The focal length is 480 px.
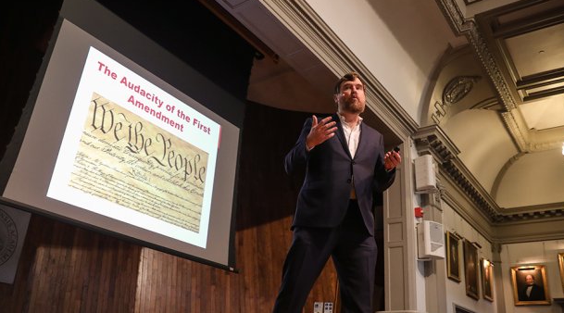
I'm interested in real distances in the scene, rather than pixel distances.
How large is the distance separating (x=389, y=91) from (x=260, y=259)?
2.17 meters

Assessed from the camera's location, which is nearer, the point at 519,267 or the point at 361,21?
the point at 361,21

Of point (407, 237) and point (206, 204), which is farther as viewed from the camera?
point (407, 237)

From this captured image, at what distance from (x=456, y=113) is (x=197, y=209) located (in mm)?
4345

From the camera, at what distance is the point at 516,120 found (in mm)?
7522

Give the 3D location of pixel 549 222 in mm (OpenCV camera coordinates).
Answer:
(4505, 1114, 8074)

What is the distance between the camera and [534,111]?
301 inches

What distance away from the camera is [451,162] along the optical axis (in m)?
6.19

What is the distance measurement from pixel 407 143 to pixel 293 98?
1406 millimetres

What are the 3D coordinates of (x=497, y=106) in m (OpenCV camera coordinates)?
(3.04, -0.70, 6.75)

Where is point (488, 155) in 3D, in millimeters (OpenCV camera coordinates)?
(3403, -23, 7902)

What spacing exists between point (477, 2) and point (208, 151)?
353cm

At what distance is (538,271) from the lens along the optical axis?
781cm

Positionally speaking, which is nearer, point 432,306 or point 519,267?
point 432,306

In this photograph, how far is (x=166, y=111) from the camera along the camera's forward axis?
3101 millimetres

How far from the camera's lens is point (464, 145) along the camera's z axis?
7.11 m

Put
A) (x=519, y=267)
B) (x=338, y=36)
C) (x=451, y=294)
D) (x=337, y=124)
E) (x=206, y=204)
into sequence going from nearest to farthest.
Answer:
(x=337, y=124), (x=206, y=204), (x=338, y=36), (x=451, y=294), (x=519, y=267)

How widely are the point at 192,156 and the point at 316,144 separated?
151cm

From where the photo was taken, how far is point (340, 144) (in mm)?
2067

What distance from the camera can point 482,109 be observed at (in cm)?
695

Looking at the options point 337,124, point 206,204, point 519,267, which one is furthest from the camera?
point 519,267

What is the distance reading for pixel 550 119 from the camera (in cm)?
786

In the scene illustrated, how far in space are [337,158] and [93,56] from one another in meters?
1.56
